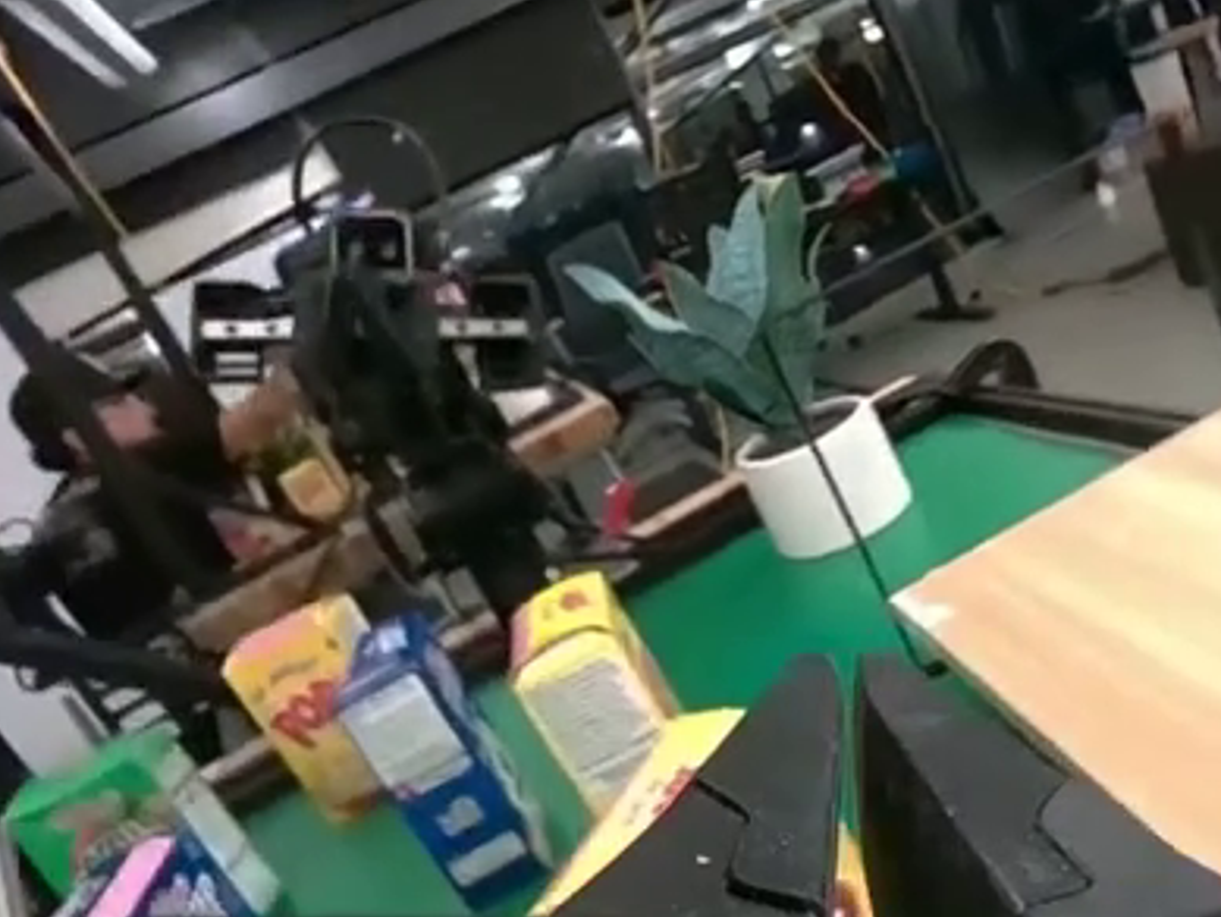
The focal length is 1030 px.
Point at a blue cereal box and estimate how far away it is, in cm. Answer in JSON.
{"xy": [412, 717], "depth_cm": 43.8}
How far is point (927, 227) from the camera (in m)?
4.947
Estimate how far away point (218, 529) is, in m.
2.016
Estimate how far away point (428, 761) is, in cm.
44.4
